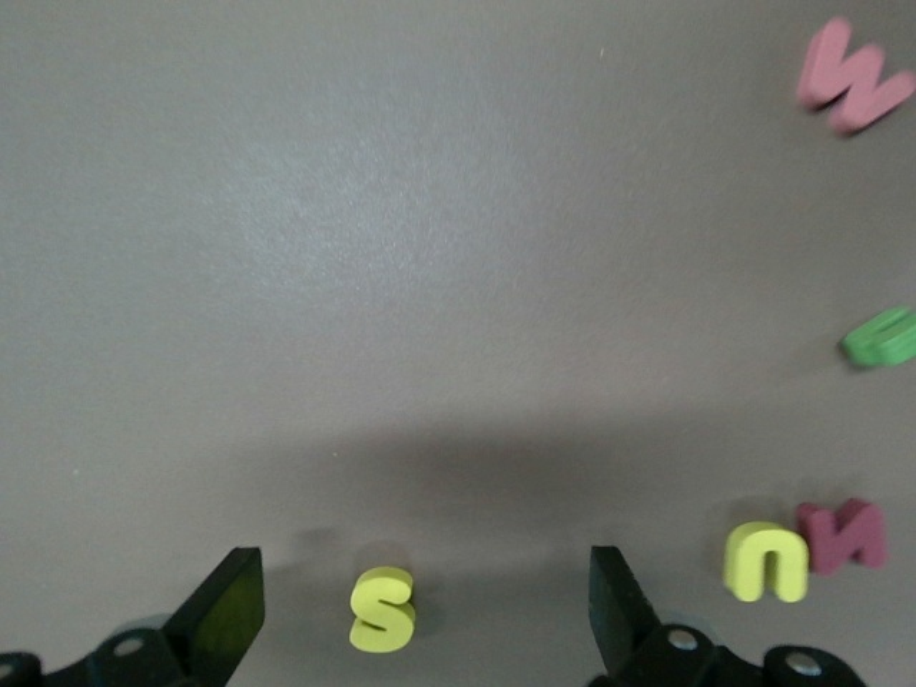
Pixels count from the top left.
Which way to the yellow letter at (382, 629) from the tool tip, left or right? left
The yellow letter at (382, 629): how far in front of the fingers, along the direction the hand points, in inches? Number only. 0.3
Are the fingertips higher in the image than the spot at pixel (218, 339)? no
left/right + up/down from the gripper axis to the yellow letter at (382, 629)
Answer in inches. left by 0.6 / down by 1.1
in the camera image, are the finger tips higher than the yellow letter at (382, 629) yes
